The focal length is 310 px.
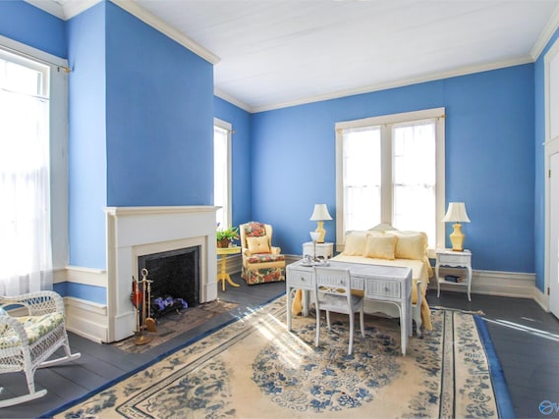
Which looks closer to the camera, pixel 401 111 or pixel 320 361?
pixel 320 361

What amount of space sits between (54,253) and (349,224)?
4.50 metres

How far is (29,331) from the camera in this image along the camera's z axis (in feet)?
7.56

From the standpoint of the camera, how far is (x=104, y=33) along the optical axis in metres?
3.06

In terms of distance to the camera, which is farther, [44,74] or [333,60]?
[333,60]

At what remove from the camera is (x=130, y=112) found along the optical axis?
3.27 m

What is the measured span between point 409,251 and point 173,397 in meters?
3.58

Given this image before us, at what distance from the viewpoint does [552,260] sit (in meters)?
3.77

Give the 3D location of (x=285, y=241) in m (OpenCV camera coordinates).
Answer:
(0.12, 0.67, 6.36)

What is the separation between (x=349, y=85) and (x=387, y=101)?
0.73 m

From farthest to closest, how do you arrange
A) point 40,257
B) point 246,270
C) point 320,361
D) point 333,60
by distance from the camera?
point 246,270 > point 333,60 > point 40,257 > point 320,361

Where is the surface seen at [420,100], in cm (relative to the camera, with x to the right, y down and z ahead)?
(237, -183, 517)

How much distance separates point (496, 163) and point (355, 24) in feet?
9.89

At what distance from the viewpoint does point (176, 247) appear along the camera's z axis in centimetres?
380

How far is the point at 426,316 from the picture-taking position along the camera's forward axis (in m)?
3.31

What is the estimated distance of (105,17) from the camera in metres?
3.06

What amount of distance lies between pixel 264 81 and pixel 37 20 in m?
3.09

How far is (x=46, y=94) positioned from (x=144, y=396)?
3.16 metres

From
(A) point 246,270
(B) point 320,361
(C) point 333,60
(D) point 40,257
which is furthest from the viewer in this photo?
(A) point 246,270

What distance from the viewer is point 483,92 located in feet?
15.6

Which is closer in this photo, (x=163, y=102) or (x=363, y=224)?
(x=163, y=102)

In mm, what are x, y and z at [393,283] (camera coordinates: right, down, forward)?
(1035, 670, 2805)

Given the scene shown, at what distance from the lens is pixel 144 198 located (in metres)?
3.43
